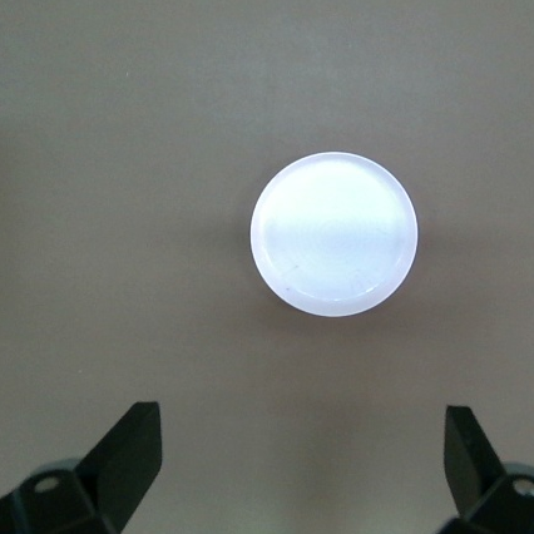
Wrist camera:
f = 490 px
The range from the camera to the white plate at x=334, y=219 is 544 mm.
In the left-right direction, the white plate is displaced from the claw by 9 mm to the right.
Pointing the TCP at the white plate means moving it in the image up.
